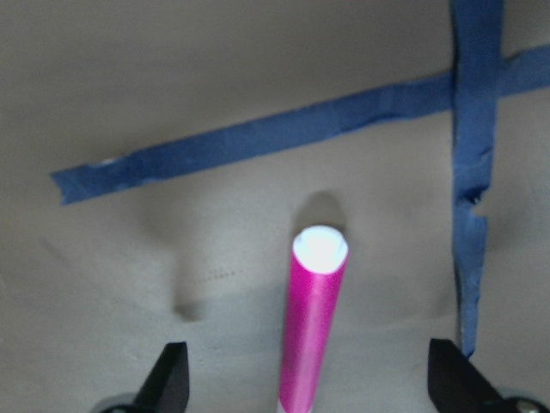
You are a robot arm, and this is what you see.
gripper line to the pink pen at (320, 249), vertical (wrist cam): up: 0.052 m
